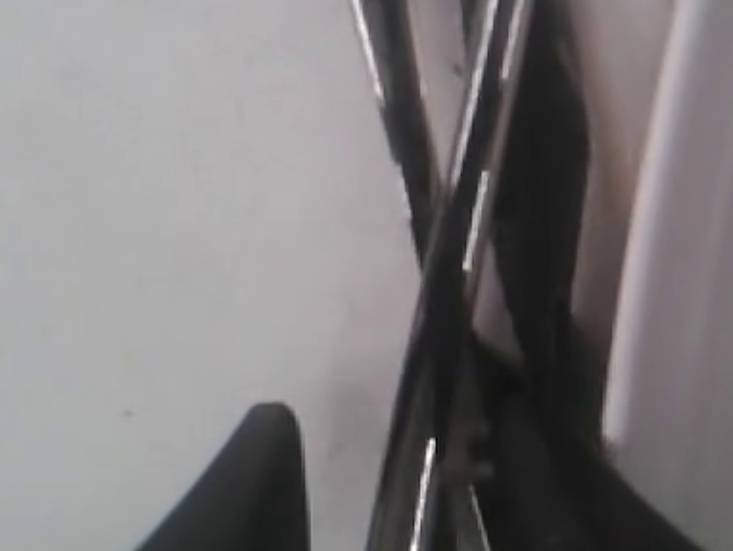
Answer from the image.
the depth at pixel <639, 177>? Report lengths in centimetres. 12.1 cm
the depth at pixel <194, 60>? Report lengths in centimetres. 12.9 cm
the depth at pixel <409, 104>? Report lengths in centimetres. 12.1 cm
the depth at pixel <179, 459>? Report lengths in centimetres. 14.5 cm
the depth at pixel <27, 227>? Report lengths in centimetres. 13.7 cm
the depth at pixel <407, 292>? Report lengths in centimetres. 13.4 cm
